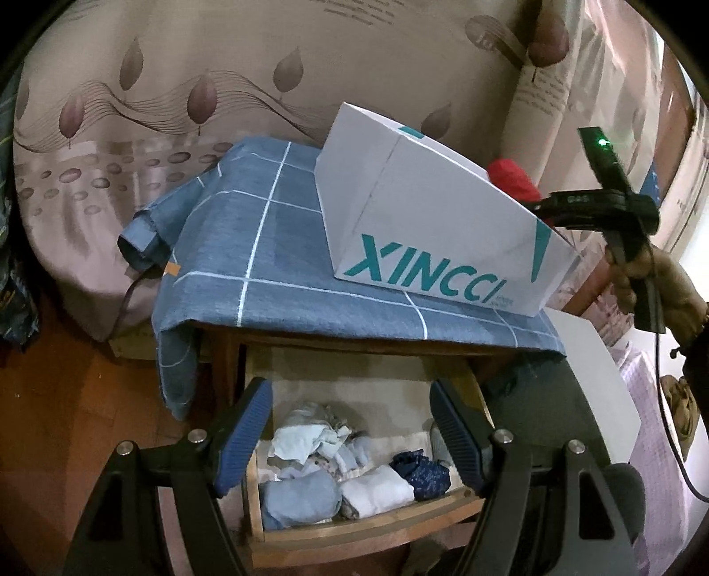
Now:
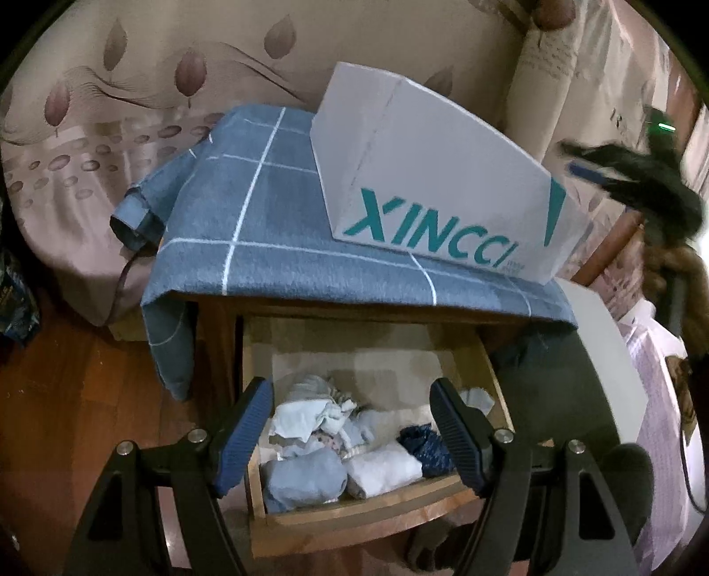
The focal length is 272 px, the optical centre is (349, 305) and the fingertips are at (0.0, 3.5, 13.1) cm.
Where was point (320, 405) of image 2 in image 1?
[317, 430]
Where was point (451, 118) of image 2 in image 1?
[446, 171]
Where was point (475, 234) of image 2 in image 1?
[465, 273]
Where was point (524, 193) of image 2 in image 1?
[511, 235]
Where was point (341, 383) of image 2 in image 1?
[337, 410]
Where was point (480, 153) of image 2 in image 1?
[471, 201]
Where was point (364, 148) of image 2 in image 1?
[366, 198]
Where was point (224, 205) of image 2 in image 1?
[237, 242]
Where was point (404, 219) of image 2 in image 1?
[399, 262]
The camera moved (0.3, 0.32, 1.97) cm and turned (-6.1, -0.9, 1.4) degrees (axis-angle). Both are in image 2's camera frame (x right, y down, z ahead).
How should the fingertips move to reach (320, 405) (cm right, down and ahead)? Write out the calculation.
Same point in image 1: (317, 430)
Lens distortion: small
With the camera's turn undone = (317, 430) rotated by (6.1, 0.9, -1.4) degrees = (325, 397)
Disparity in y = 397 - 405 = -8 px, too small to triangulate
Depth by eye: about 28.3 cm
Right of the camera: about -3.2 cm
Down from the camera: about 11.0 cm
From the fingertips = (right, down, depth) - fingertips = (-3.2, 11.0, 28.3) - (0.0, 3.5, 13.1) = (-3.2, 7.5, 15.2) cm
Between the fingers? no
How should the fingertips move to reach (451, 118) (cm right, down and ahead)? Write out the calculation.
Same point in image 1: (446, 171)
Lens distortion: too large to triangulate
Depth by eye: about 11.7 cm
Right of the camera: about 5.7 cm
Down from the camera: about -10.4 cm
From the fingertips = (right, down, depth) - fingertips = (5.7, -10.4, 11.7) - (0.0, 3.5, 13.1) = (5.7, -13.9, -1.4) cm
Between the fingers? no
